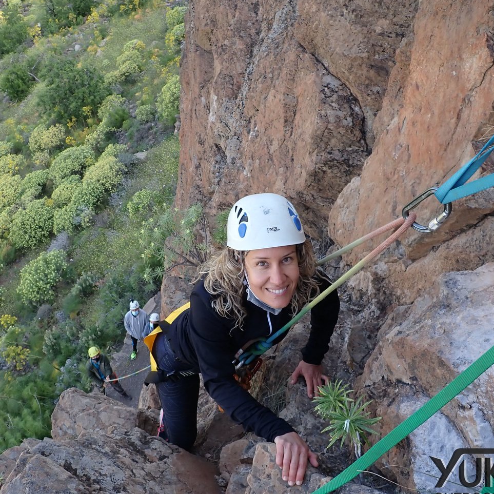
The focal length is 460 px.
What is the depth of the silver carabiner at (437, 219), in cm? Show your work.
Edge pixels: (403, 218), (437, 187)
True size ≈ 23.1 cm
Size in the image = √((437 − 403)² + (218 − 187)²) = 46 px
Depth = focal length × true size / size in the image = 460 × 23.1 / 46 = 231.0 cm
